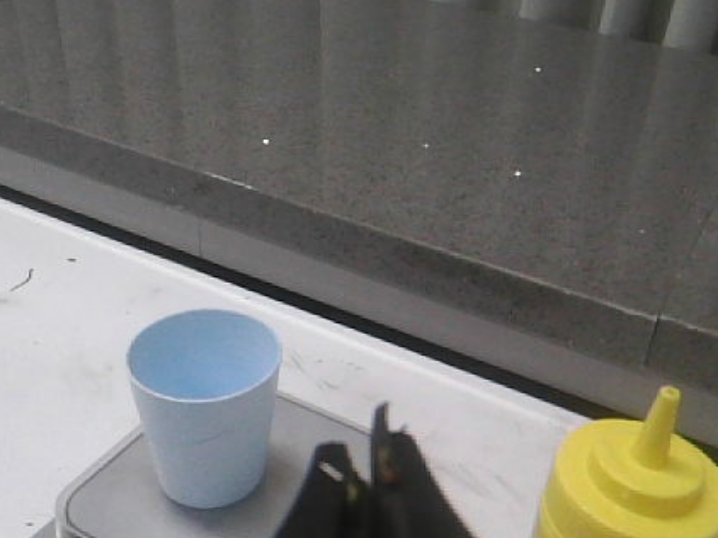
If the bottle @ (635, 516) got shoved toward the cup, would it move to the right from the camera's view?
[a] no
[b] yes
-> a
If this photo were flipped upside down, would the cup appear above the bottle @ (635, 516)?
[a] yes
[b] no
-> b
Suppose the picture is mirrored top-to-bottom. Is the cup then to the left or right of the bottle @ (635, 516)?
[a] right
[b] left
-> b
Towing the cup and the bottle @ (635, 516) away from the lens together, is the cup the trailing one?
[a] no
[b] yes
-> a
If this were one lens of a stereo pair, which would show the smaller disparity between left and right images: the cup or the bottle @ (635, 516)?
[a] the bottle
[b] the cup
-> b
